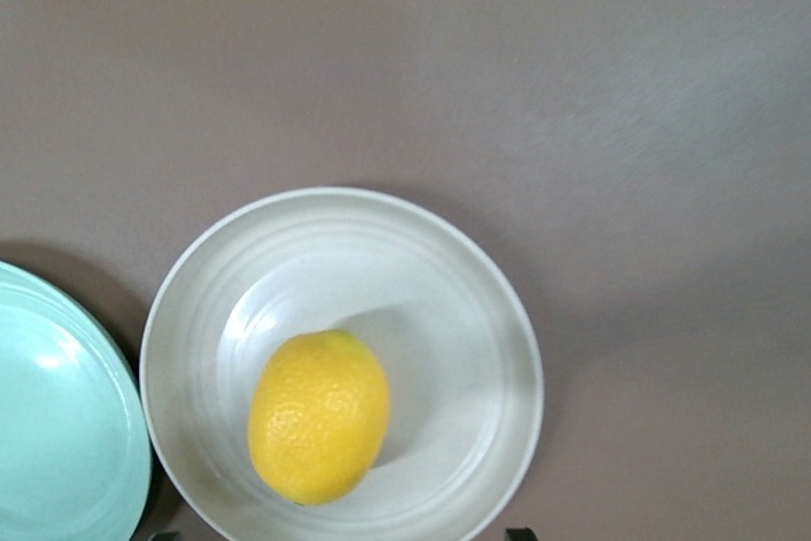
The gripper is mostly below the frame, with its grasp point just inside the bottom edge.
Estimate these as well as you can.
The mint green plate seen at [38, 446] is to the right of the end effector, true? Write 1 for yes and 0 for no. 0
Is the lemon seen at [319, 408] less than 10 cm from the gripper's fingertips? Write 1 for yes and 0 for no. 1
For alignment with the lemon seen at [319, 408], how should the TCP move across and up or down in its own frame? 1.4 cm to the left, 2.4 cm up.
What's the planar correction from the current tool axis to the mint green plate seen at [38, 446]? 18.8 cm to the left, 2.0 cm down.
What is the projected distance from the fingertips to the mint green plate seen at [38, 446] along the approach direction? 15.2 cm.
